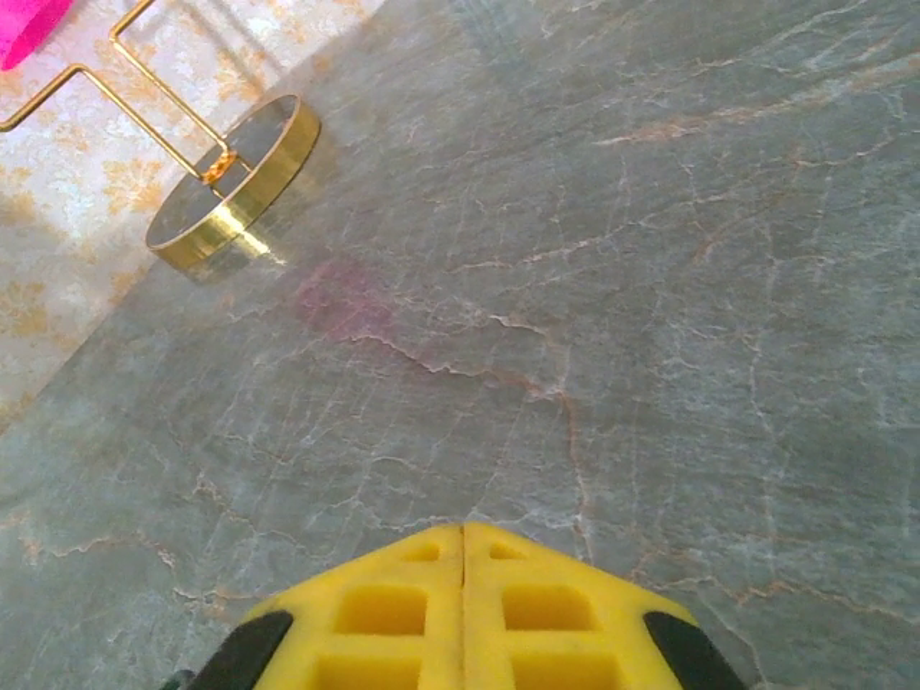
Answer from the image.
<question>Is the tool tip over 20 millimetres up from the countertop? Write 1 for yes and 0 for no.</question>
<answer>1</answer>
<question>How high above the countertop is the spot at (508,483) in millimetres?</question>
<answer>0</answer>
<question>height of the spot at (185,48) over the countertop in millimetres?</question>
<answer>77</answer>
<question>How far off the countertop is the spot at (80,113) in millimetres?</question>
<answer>95</answer>
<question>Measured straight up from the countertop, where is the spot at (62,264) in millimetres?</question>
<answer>32</answer>
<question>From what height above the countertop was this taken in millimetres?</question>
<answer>116</answer>
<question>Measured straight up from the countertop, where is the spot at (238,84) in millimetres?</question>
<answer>28</answer>
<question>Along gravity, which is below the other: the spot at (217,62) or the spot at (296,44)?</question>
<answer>spot at (296,44)</answer>
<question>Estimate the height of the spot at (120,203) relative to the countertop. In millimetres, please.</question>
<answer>32</answer>
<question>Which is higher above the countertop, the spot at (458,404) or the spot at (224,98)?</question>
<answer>spot at (224,98)</answer>
